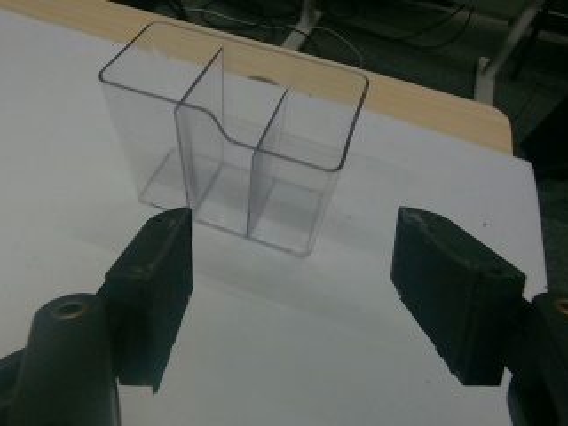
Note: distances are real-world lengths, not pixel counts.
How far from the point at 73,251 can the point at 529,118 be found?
64.34 inches

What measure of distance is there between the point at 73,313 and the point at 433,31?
2.050m

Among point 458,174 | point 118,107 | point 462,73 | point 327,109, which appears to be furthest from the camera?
point 462,73

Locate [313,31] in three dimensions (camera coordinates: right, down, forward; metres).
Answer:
(0.123, -0.780, 1.659)

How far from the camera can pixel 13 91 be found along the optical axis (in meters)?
0.314

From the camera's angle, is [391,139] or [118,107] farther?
[391,139]

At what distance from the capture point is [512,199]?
0.310 meters

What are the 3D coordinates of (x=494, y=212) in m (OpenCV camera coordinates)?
(0.158, -0.001, 0.300)

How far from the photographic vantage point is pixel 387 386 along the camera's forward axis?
216 millimetres

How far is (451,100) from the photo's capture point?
418 mm

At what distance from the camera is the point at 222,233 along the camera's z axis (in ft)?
0.854

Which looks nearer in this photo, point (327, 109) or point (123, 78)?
point (123, 78)

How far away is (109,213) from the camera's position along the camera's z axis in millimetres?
256

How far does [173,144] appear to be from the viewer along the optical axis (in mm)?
204

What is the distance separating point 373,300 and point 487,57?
182.5cm

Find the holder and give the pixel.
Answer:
[238, 134]

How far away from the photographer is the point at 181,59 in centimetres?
22.5

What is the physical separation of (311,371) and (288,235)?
0.263 ft
